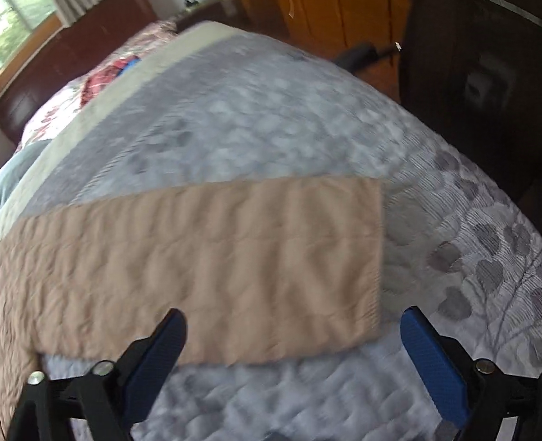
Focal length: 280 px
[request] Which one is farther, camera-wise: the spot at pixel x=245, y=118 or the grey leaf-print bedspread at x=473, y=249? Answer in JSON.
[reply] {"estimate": "spot at pixel x=245, y=118"}
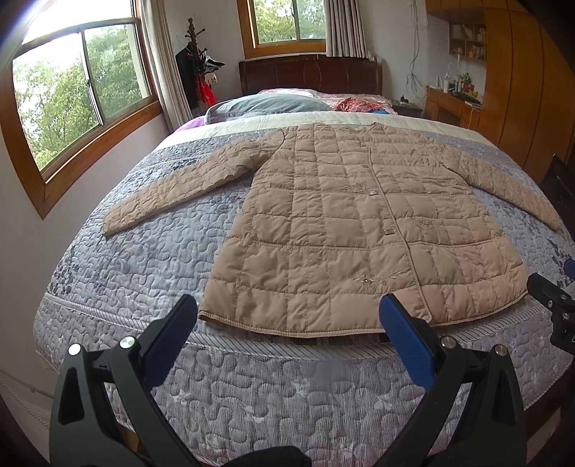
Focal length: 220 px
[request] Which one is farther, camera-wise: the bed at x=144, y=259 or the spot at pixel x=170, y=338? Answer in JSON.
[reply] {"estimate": "bed at x=144, y=259"}
